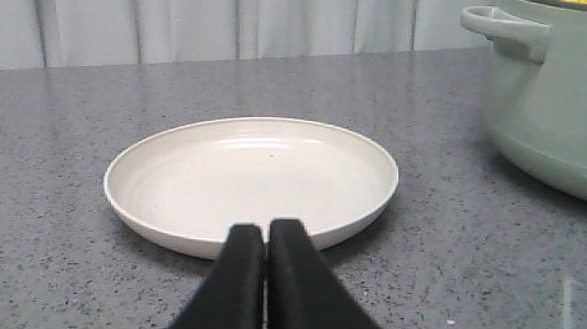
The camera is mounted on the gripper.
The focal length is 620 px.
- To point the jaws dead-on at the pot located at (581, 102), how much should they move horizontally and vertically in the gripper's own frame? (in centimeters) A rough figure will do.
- 20 centimeters to the right; 6 centimeters down.
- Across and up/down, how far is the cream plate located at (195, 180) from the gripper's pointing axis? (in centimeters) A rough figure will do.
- 5 centimeters to the left; 14 centimeters down.
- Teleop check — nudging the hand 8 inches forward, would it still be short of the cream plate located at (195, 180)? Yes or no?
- Yes.
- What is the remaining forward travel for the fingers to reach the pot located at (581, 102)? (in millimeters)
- 251 millimeters.
